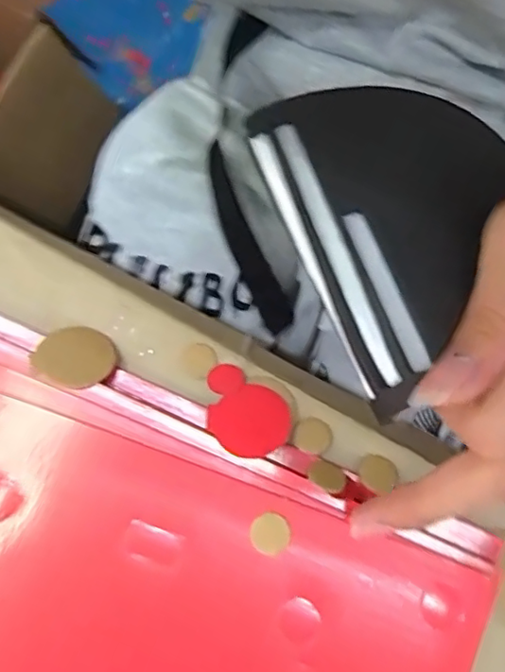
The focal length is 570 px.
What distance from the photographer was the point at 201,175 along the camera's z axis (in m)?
0.38

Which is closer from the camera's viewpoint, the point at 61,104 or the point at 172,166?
the point at 172,166

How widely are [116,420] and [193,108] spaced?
10.07 inches

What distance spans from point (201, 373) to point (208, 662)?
96 mm

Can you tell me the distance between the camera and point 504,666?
0.649 ft

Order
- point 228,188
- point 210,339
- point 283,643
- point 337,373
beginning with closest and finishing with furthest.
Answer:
1. point 283,643
2. point 210,339
3. point 228,188
4. point 337,373

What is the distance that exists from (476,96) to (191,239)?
204 mm

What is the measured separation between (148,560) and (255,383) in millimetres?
71

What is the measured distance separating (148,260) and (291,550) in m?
0.24

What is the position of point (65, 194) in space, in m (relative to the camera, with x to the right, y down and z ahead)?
(-0.234, -0.179, 0.725)

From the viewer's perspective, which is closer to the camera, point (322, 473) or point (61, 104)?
point (322, 473)

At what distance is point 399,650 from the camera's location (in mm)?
186

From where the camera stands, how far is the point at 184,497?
0.20 meters

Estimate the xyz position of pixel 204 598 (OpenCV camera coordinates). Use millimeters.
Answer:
(-15, 87, 197)

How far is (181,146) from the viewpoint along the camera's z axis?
383mm

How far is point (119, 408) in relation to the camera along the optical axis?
217 mm

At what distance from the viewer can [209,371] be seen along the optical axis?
0.22 metres

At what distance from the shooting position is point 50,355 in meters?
0.22

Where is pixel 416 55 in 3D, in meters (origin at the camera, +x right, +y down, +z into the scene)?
(0.096, -0.164, 0.319)

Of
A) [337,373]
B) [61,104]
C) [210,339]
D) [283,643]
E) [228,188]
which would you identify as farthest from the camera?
[61,104]

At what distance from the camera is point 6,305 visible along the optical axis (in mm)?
233

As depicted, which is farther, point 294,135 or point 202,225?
point 202,225

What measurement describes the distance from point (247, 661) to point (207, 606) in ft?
0.07
